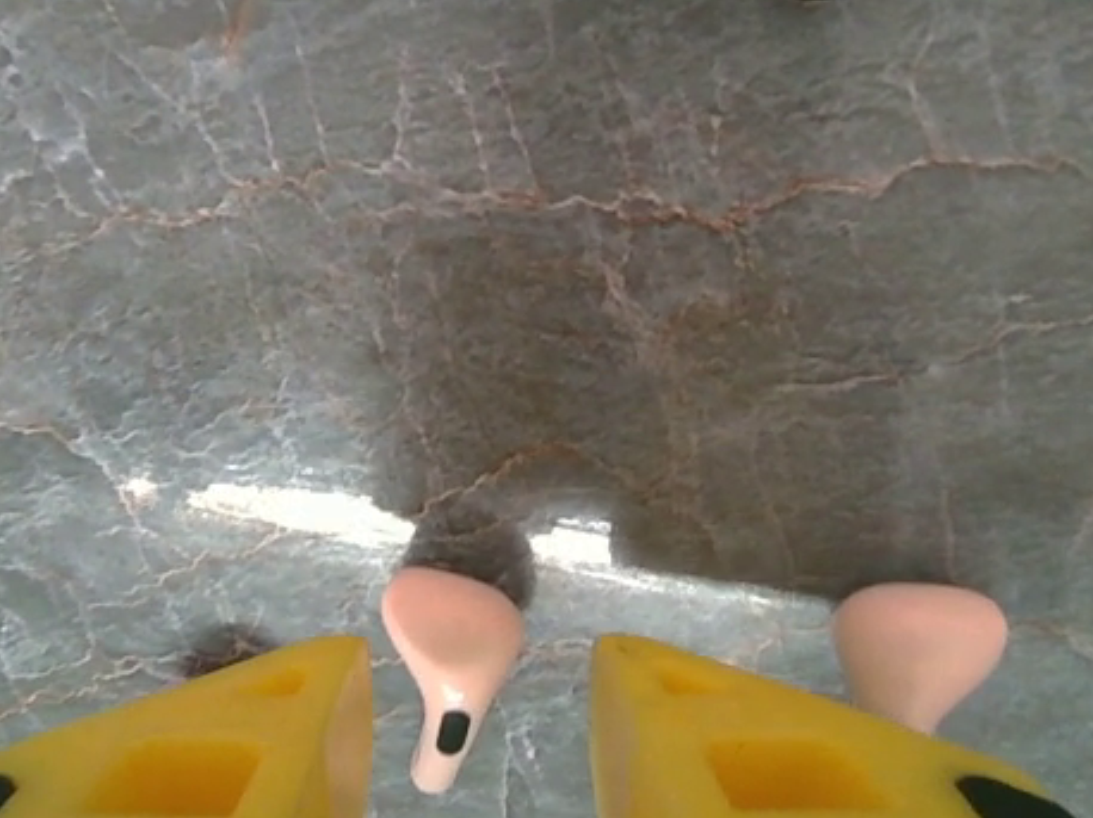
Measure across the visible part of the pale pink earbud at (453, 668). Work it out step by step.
Real size ≈ 2.4 cm
Endpoints: (453, 575), (453, 778)
Apparent size = 778 − 575 = 203 px
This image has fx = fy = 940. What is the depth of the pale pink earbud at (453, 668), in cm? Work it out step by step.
Depth = focal length × real size ÷ apparent size = 940 × 2.4 ÷ 203 = 11.1 cm
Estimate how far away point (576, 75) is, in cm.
9.1
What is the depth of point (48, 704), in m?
0.131
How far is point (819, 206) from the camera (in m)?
0.090
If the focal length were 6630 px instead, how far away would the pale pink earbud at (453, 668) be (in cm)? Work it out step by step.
Depth = focal length × real size ÷ apparent size = 6630 × 2.4 ÷ 203 = 78.4 cm
